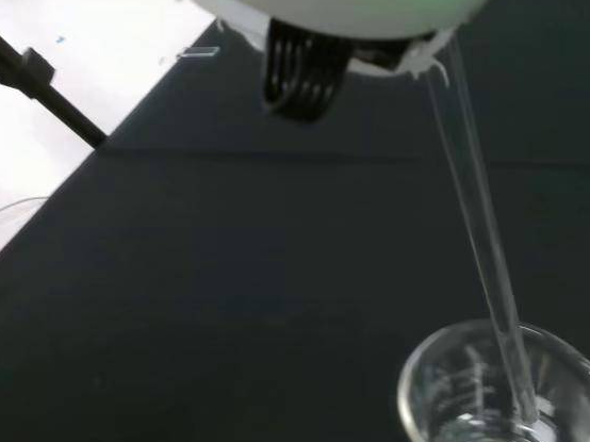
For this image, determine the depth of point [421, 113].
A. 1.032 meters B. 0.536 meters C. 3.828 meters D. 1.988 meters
B
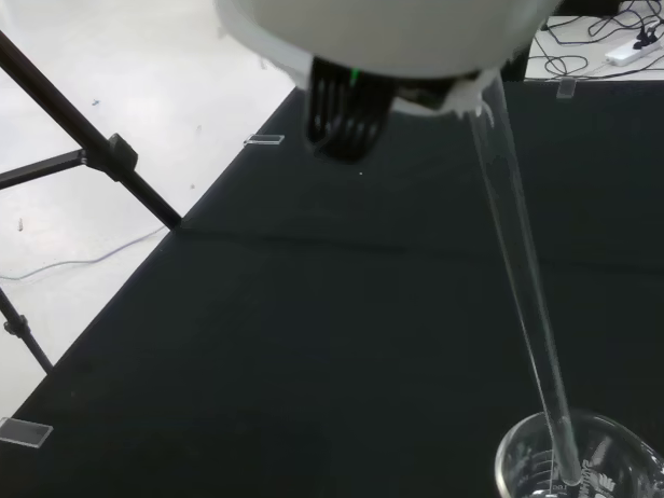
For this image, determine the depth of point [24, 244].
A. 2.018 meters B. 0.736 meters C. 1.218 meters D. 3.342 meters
A
